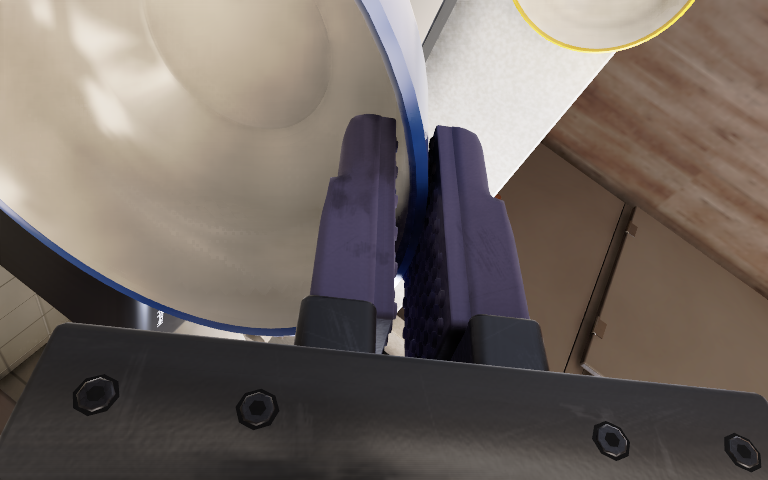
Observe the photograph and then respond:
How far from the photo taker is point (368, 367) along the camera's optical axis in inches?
2.64

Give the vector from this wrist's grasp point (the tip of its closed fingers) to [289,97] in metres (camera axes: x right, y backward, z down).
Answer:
(-0.034, -0.039, -0.031)

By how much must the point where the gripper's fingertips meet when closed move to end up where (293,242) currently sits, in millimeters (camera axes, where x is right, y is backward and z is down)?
(-35, -50, 15)

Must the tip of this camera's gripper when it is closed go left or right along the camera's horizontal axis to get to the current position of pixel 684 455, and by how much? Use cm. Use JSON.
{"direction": "right", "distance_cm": 3.3}

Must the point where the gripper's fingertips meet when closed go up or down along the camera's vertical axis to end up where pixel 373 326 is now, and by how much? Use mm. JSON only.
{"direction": "down", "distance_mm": 27}

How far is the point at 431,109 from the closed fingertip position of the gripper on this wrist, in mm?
510

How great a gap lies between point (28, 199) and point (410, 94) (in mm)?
142

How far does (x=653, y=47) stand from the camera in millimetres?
1282

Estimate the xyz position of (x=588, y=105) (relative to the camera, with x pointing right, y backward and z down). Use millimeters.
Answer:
(555, -1445, -365)

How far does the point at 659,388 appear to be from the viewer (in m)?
0.072

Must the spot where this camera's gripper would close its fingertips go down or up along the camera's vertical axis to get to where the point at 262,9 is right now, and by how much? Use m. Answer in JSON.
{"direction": "up", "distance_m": 0.052}

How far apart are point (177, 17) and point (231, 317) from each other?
95 mm

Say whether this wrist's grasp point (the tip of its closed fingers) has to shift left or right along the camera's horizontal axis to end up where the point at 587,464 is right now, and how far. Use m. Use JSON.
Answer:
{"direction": "right", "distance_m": 0.020}

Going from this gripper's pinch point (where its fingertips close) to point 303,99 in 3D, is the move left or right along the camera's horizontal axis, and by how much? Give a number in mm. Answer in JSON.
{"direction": "left", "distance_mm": 29}

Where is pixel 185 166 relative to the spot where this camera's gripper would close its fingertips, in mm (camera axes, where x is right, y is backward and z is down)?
(-75, -61, -12)

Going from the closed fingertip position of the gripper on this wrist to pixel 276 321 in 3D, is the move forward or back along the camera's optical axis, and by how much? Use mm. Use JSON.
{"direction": "forward", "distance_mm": 34}

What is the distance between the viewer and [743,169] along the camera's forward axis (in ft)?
4.421

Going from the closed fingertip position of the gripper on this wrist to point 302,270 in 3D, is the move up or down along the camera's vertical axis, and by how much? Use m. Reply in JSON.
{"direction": "down", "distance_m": 0.024}

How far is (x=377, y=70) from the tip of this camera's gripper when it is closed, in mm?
34

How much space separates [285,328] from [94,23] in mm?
112
